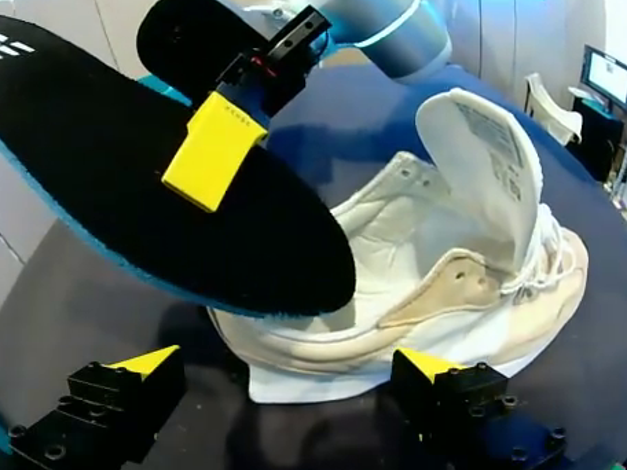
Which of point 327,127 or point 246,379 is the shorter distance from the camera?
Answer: point 246,379
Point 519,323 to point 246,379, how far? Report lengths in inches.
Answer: 7.3 inches
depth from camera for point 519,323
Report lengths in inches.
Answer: 5.4 inches
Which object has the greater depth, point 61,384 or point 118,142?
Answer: point 61,384
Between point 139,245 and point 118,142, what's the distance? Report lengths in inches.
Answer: 1.5 inches
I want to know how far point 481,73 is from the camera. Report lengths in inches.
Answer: 64.6 inches
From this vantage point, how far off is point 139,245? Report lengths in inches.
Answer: 2.6 inches
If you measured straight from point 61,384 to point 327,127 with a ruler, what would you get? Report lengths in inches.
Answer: 20.2 inches
